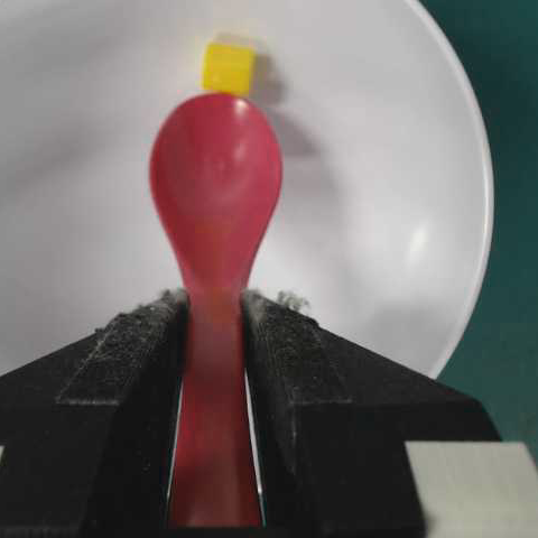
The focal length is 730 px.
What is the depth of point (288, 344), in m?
0.115
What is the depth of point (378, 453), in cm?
8.1
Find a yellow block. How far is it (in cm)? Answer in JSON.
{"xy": [229, 67], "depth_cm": 21.2}
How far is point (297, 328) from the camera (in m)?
0.124
